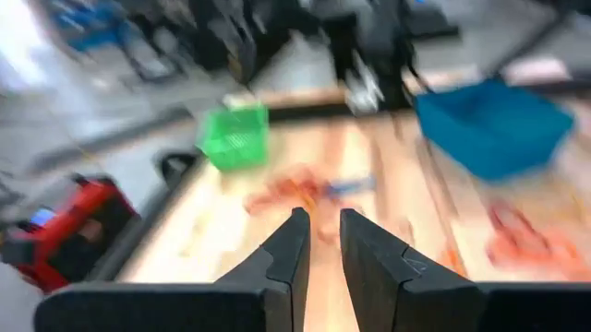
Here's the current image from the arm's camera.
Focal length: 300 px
What distance is the green basket near (x=235, y=148) from the camera at, in mm?
=> About 500 mm.
How far is the blue basket near (x=500, y=128) from me, looking through this camera, in mm?
=> About 477 mm.
In this image, is the blue basket near (x=500, y=128) narrower than 300 mm?
=> Yes.
